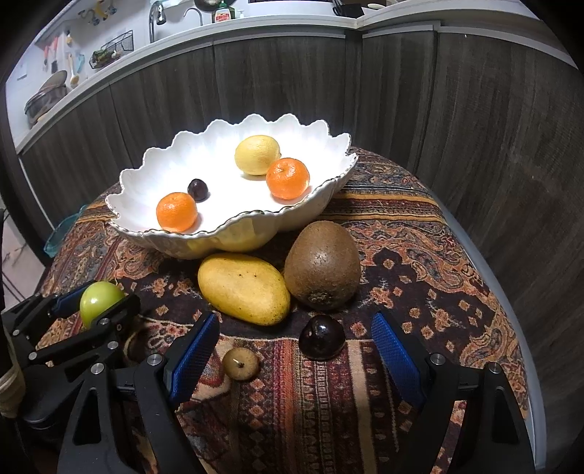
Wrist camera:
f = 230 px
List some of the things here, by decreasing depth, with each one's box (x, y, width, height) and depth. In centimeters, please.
- yellow lemon: [235, 135, 46, 40]; 25.4 cm
- dark red cherry: [188, 179, 20, 23]; 24.8 cm
- yellow mango: [197, 253, 94, 73]; 14.4 cm
- brown kiwi: [284, 221, 77, 89]; 13.4 cm
- white scalloped bowl: [105, 114, 252, 145]; 13.0 cm
- small brown round fruit: [222, 347, 38, 34]; 11.8 cm

